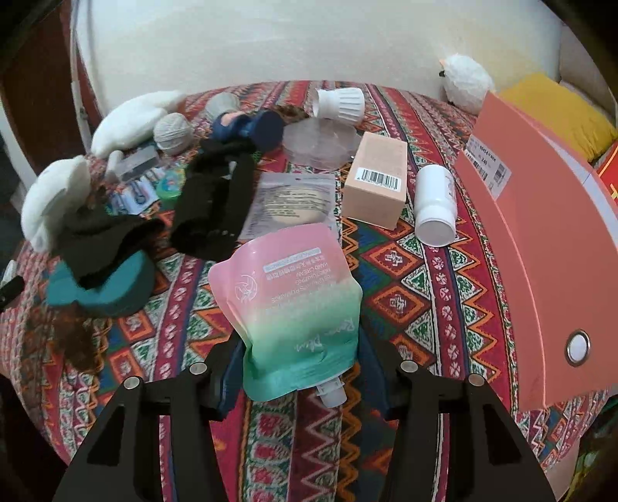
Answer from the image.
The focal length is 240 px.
Query: What width must the gripper clear to close on the pink-green pouch at pixel (295, 312)? Roughly is fine.
Result: 0.06 metres.
Query: The pink-green pouch at pixel (295, 312) or the patterned red cloth at pixel (444, 278), farther from camera?
Result: The patterned red cloth.
